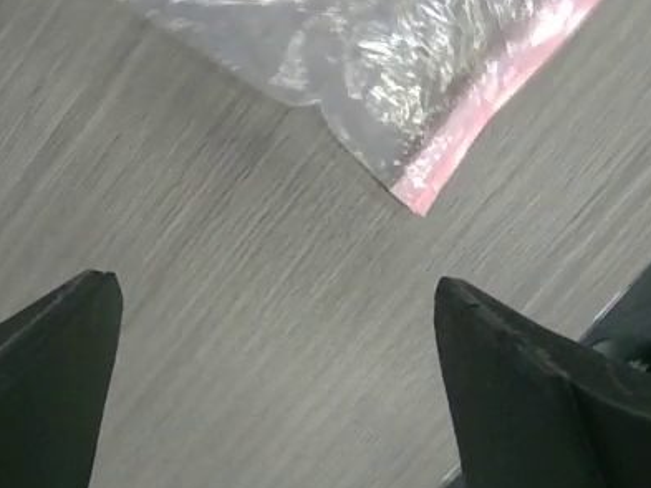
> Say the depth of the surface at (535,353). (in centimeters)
9.8 cm
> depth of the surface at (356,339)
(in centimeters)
28.5 cm
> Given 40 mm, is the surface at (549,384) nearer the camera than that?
no
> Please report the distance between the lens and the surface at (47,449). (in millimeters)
103 mm
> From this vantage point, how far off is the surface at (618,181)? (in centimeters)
27.7 cm
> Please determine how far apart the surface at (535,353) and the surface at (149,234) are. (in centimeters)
19.8 cm
